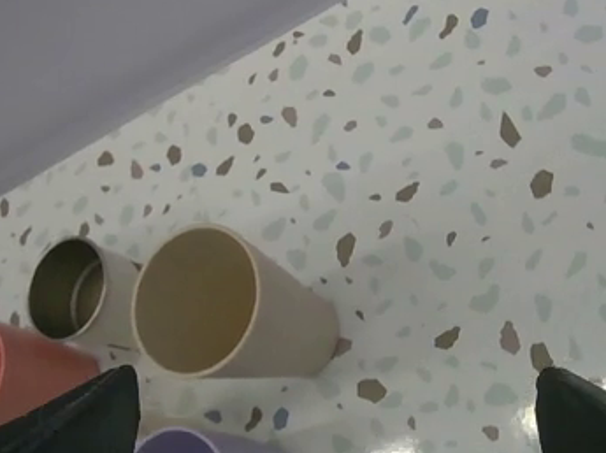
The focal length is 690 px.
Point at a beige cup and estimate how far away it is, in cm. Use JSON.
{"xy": [216, 308], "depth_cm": 44.0}
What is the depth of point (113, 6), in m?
0.511
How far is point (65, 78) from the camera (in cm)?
56.9
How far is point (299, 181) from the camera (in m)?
0.521
